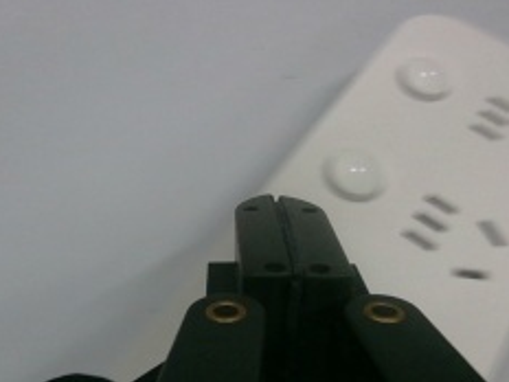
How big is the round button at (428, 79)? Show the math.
Actual size ≈ 1.4 cm
Edge pixels: (398, 79), (446, 79)
Size in the image = 446 − 398 = 48 px
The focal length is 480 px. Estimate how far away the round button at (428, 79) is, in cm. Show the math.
Depth = focal length × actual size ÷ size in the image = 480 × 1.4 ÷ 48 = 14.0 cm
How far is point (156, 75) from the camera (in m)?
0.178
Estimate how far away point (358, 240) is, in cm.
11.9
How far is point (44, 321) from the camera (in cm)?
13.7
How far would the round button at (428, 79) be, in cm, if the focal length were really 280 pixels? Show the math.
Depth = focal length × actual size ÷ size in the image = 280 × 1.4 ÷ 48 = 8.2 cm
